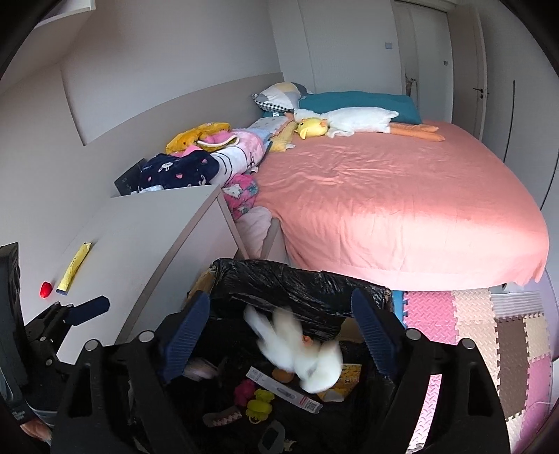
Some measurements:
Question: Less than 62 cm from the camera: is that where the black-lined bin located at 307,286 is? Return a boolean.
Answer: True

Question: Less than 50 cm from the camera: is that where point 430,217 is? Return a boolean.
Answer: False

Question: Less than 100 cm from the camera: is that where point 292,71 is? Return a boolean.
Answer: False

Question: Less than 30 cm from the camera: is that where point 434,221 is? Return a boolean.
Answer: False

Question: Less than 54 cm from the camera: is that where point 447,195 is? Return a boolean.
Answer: False

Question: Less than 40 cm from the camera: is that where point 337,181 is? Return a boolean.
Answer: False

